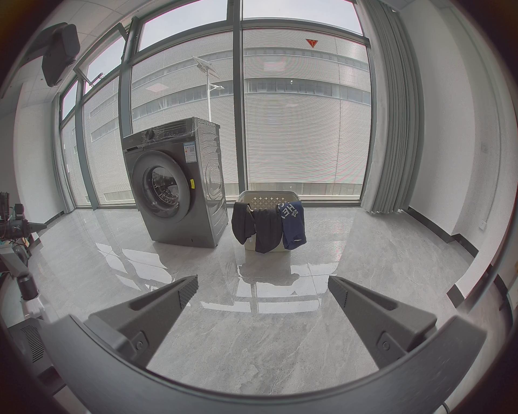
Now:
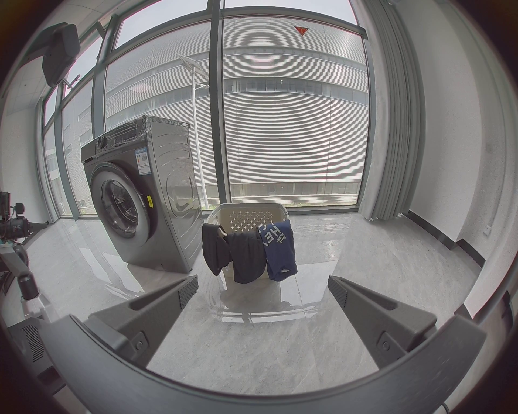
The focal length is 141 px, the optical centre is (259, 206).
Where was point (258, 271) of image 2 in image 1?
[276, 241]
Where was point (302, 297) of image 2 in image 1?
[310, 266]
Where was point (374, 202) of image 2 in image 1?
[375, 197]
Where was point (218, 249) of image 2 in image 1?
[246, 222]
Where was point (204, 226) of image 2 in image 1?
[235, 204]
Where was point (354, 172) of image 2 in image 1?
[357, 170]
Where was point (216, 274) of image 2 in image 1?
[242, 243]
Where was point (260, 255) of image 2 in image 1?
[278, 227]
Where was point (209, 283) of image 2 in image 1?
[233, 255]
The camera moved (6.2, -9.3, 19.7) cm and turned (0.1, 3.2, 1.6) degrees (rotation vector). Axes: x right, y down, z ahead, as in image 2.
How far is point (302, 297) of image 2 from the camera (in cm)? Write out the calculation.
Same point in image 1: (310, 266)
Lens distortion: too large to triangulate
Estimated depth: about 60.2 cm
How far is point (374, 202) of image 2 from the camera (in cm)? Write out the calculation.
Same point in image 1: (375, 197)
Lens distortion: too large to triangulate
Estimated depth: about 110.7 cm
